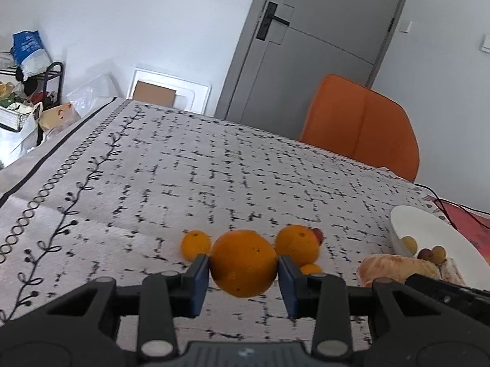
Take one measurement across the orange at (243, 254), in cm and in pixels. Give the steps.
True span ≈ 3.3 cm
Opposite edges: (243, 230), (243, 297)
Span in the image = 297 − 230 = 67 px
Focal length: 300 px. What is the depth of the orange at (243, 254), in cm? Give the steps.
Depth = focal length × true span / span in the image = 300 × 3.3 / 67 = 14.8 cm
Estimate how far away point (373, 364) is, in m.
0.05
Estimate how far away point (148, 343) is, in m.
0.06
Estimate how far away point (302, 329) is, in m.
0.21
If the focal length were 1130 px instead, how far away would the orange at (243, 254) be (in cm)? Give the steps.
Depth = focal length × true span / span in the image = 1130 × 3.3 / 67 = 55.7 cm
